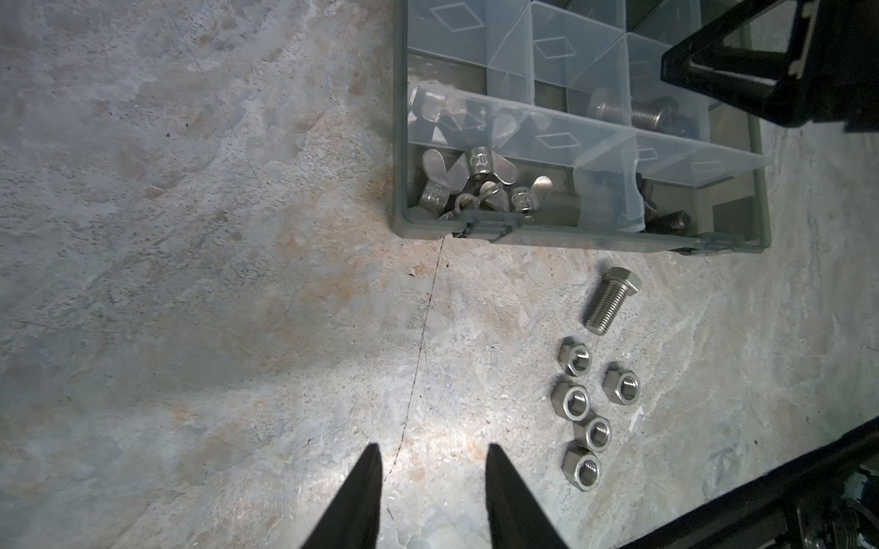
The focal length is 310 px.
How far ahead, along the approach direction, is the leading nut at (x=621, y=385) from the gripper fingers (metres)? 0.120 m
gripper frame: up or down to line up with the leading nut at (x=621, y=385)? down
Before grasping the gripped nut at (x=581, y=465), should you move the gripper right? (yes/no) yes
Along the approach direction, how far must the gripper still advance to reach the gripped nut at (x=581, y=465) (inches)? 3.3 in
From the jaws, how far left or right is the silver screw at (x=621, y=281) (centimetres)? right by 14.7 cm
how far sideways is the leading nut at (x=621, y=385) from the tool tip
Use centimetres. right by 15.0 cm
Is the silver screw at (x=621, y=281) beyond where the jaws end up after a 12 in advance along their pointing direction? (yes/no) no
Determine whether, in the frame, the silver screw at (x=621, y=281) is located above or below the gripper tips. above
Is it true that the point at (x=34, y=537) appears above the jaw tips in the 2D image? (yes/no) no
